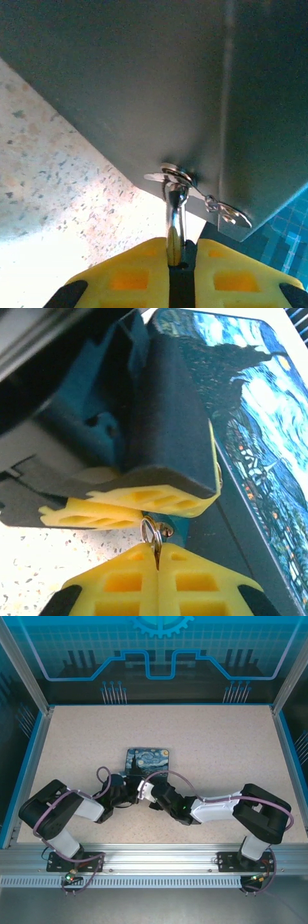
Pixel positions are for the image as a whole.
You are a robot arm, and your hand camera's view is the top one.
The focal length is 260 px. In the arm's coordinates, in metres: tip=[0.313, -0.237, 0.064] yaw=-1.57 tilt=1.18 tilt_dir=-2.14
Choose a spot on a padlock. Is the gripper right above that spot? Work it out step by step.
Padlock: at (175, 207)
Going straight down, the gripper lands at: (66, 193)
Error right in the image ≈ 0.007 m
Error up in the image ≈ 0.023 m (measured parallel to the ground, though from here the point appears below the landing spot)
Image right, in the arm's axes = (cos(yaw), sin(yaw)) = (cos(-1.57), sin(-1.57)) = (0.001, -1.000)
Image up, in the arm's axes = (-sin(yaw), cos(yaw)) = (1.000, 0.001)
Move = error right · image right + error up · image up = 0.007 · (0.001, -1.000) + 0.023 · (1.000, 0.001) = (0.023, -0.007) m
Goal = tip + move = (0.313, -0.237) + (0.023, -0.007) = (0.336, -0.244) m
Distance to move = √(0.023² + (-0.007)²) = 0.024 m
Lined up (within 0.02 m)? 0.024 ≥ 0.02, so no
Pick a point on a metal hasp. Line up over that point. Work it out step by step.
Metal hasp: at (173, 175)
Going straight down, the gripper lands at: (66, 193)
Error right in the image ≈ 0.016 m
Error up in the image ≈ 0.025 m
Image right, in the arm's axes = (cos(yaw), sin(yaw)) = (cos(-1.57), sin(-1.57)) = (0.001, -1.000)
Image up, in the arm's axes = (-sin(yaw), cos(yaw)) = (1.000, 0.001)
Move = error right · image right + error up · image up = 0.016 · (0.001, -1.000) + 0.025 · (1.000, 0.001) = (0.025, -0.016) m
Goal = tip + move = (0.313, -0.237) + (0.025, -0.016) = (0.338, -0.253) m
Distance to move = √(0.025² + (-0.016)²) = 0.030 m
Lined up before the move (within 0.02 m)? 0.030 ≥ 0.02, so no
